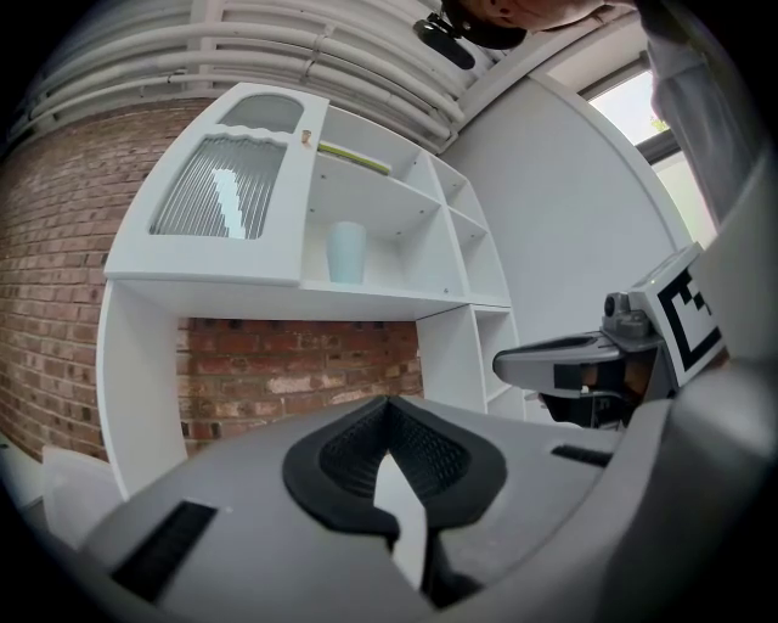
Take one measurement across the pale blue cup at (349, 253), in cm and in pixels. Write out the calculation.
Real size ≈ 6.7 cm
Endpoints: (327, 253), (365, 253)
Apparent size = 365 - 327 = 38 px
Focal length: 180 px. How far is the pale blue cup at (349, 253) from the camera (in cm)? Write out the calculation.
Depth = focal length · real size / apparent size = 180 · 6.7 / 38 = 31.7 cm
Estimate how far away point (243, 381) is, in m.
0.391
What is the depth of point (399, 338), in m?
0.685
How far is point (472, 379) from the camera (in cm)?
43.5
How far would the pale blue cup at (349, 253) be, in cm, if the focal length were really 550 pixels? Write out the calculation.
Depth = focal length · real size / apparent size = 550 · 6.7 / 38 = 97.0 cm
